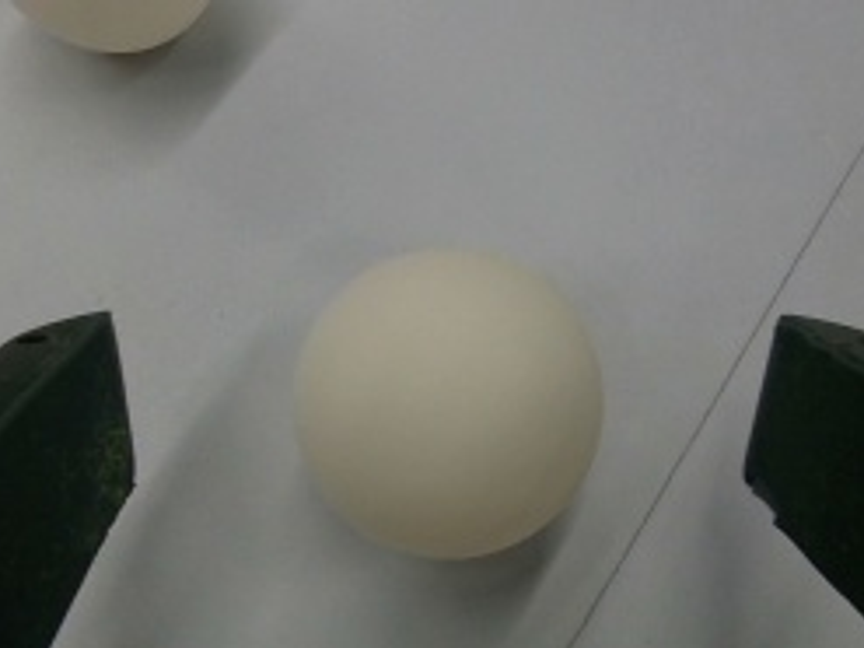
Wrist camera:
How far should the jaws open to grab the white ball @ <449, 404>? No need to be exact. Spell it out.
Four centimetres
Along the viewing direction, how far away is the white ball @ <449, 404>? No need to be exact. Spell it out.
Eight centimetres
